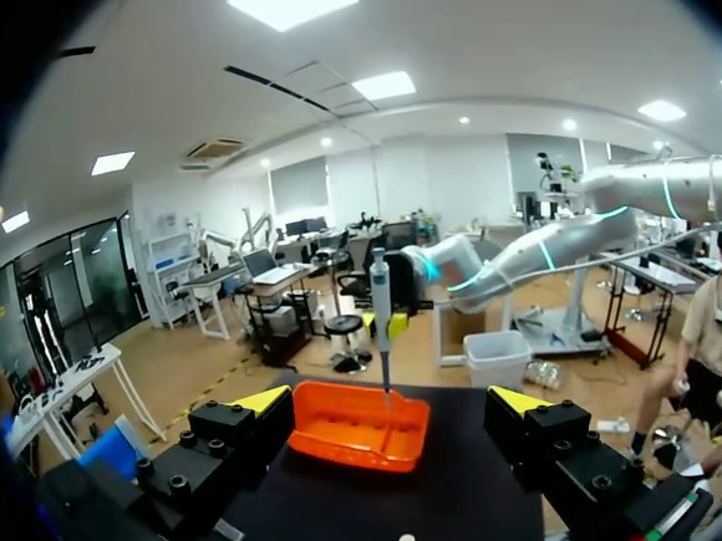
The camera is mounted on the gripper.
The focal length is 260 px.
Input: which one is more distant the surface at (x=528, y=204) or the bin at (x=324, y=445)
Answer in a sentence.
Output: The surface at (x=528, y=204) lies farther out.
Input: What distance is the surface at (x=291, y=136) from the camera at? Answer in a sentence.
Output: The surface at (x=291, y=136) sits about 3.72 m away.
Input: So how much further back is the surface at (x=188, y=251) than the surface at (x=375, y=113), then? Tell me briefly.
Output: Around 0.97 m, I think.
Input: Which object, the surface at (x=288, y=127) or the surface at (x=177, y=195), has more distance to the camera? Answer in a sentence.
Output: The surface at (x=177, y=195), it's more distant.
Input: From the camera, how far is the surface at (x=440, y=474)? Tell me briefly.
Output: About 0.35 m.
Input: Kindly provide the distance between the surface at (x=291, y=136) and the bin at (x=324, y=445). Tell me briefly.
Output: Around 4.26 m.
